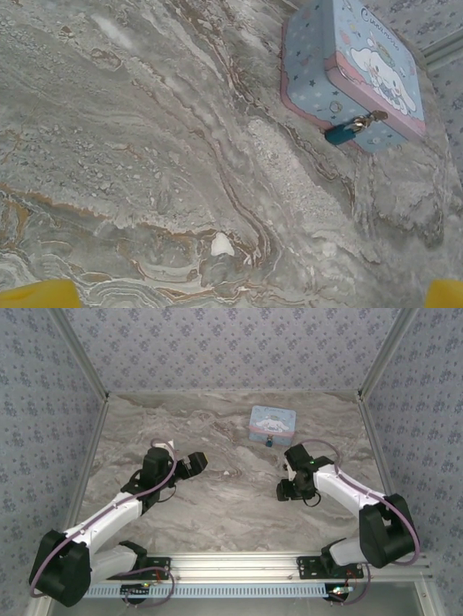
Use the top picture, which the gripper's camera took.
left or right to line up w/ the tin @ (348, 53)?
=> right
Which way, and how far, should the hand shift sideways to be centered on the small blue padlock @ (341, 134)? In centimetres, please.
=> right by 10.3 centimetres
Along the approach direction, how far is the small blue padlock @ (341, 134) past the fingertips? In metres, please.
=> ~0.304 metres
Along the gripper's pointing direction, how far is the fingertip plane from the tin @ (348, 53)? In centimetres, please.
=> ~28.1 centimetres
